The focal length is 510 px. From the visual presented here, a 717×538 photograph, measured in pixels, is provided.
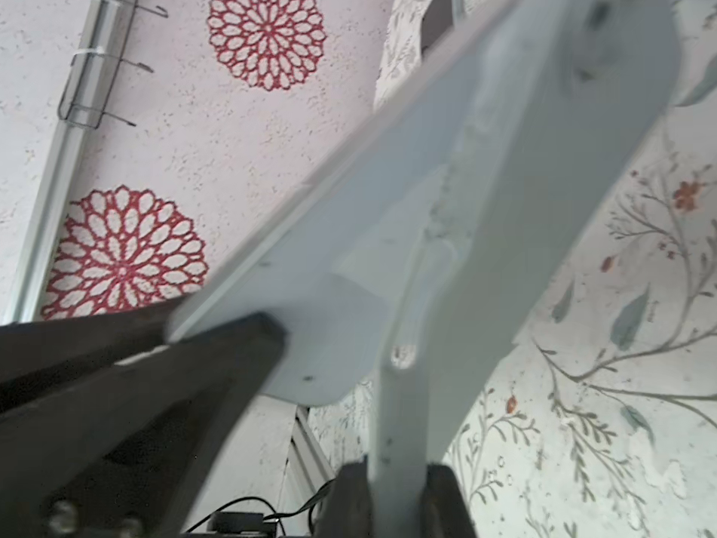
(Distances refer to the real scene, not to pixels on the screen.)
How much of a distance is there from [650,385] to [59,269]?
69.5 centimetres

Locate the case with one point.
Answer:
(470, 173)

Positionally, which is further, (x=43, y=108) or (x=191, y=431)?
(x=43, y=108)

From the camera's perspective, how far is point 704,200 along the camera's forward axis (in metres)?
0.201

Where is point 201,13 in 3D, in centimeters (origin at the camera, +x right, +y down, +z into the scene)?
(-22.2, -34.2, 70.7)

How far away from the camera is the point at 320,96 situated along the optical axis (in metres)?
0.769

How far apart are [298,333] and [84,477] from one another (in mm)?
58

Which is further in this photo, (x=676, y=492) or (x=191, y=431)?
(x=676, y=492)

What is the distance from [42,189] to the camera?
650 millimetres

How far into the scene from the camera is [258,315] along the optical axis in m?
0.135

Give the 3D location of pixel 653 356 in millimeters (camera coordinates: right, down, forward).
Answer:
(129, 35, 216)

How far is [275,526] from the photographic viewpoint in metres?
0.433

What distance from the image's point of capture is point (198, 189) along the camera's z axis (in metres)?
0.728

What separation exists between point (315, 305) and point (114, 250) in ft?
2.119

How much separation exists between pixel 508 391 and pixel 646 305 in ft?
0.356

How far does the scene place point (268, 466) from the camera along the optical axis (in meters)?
0.793

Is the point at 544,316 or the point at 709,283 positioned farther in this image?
the point at 544,316

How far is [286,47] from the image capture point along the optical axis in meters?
0.747
